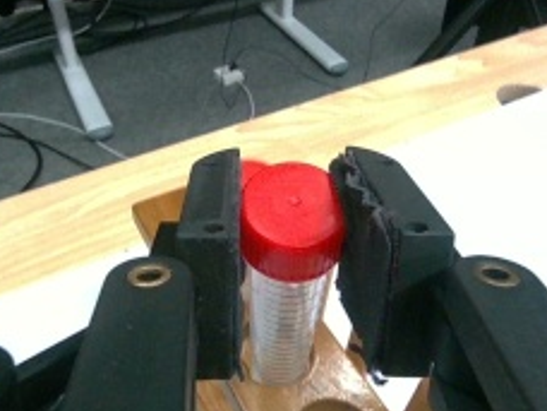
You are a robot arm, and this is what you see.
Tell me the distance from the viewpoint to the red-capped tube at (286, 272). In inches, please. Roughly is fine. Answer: 3 inches.
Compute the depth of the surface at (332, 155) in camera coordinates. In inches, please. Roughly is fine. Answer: 15 inches.
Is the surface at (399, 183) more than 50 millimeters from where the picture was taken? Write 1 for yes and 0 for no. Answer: 1
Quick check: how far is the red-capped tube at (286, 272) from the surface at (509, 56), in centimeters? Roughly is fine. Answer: 49 centimeters.
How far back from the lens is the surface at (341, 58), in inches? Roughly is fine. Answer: 62 inches.
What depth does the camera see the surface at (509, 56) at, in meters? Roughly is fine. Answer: 0.49 meters.
